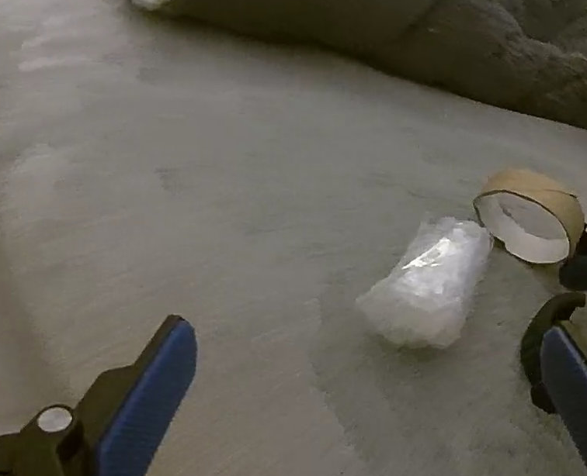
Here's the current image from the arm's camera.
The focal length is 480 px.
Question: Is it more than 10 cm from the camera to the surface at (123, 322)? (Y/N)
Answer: Y

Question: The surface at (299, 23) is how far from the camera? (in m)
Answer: 0.359 m

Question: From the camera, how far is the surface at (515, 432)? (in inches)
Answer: 6.4 in

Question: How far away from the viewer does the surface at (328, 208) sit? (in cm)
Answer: 24.9 cm

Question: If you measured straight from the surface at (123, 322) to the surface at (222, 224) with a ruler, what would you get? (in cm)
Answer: 7.0 cm

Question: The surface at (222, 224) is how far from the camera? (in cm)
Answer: 23.9 cm

